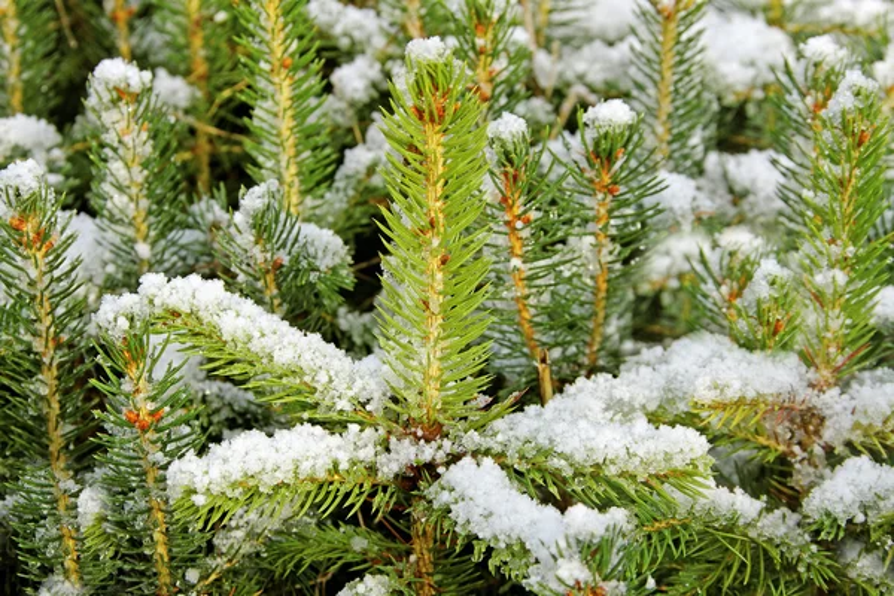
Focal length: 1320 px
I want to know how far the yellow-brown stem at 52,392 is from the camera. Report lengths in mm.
413mm
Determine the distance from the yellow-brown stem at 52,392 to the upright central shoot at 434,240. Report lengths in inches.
5.3in
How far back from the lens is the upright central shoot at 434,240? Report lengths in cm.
36.8cm
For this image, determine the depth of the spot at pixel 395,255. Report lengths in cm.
37.3cm
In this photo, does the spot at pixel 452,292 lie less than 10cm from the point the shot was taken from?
No
